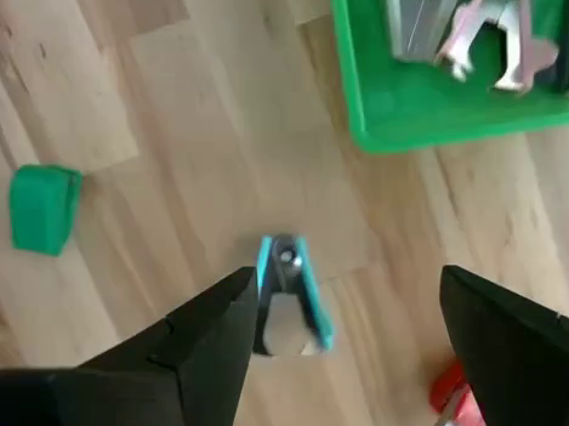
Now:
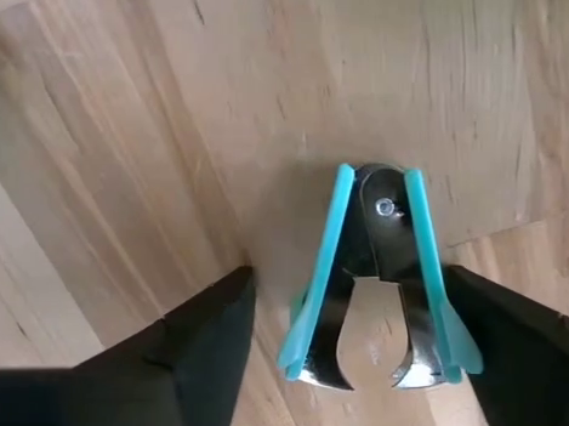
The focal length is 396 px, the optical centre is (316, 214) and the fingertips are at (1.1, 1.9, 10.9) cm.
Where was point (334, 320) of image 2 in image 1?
[262, 317]
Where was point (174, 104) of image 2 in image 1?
[178, 210]
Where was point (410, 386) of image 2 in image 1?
[306, 354]
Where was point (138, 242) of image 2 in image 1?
[154, 283]
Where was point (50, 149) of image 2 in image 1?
[111, 237]
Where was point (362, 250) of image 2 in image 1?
[275, 280]
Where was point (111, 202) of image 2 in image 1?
[141, 262]
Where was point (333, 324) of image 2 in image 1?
[261, 320]
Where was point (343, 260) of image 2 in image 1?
[267, 285]
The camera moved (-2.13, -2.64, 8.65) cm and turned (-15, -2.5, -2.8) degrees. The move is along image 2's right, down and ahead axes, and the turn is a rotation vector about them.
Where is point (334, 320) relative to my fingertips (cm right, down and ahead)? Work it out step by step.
In image 1: (262, 317)
Lens distortion: small
Corrected for the turn = (262, 317) rotated by (15, 2.5, 2.8) degrees = (279, 209)
Disparity in y = 209 - 320 = -111 px
Pixels from centre = 209 - 214 = -5 px
Depth = (focal length · move down - pixels from centre · move ahead) / disparity = (396 · (-2.64) - (-5) · 8.65) / (-111) = (-1045.44 - (-43.25)) / (-111) = -1002.19 / (-111) = 9.0 cm
Right of the camera = (x - centre x) · depth / focal length = (334 - 316) · 9.0 / 396 = 0.4 cm
Down from the camera = (y - centre y) · depth / focal length = (320 - 214) · 9.0 / 396 = 2.4 cm
From the fingertips = (right, down, depth) - fingertips = (0.4, 2.4, 9.0) - (1.1, 1.9, 10.9) = (-0.7, 0.5, -1.9) cm
Would the fingertips close on that exact spot? yes
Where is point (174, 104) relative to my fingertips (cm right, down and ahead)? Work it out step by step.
In image 1: (178, 210)
Lens distortion: small, but there's too little parallax to triangulate reliably
Estimated depth ≈ 9.1 cm
Right of the camera = (x - centre x) · depth / focal length = (174 - 316) · 9.1 / 396 = -3.3 cm
Down from the camera = (y - centre y) · depth / focal length = (104 - 214) · 9.1 / 396 = -2.5 cm
From the fingertips = (right, down, depth) - fingertips = (-3.3, -2.5, 9.1) - (1.1, 1.9, 10.9) = (-4.4, -4.4, -1.8) cm
Would the fingertips close on that exact spot? no
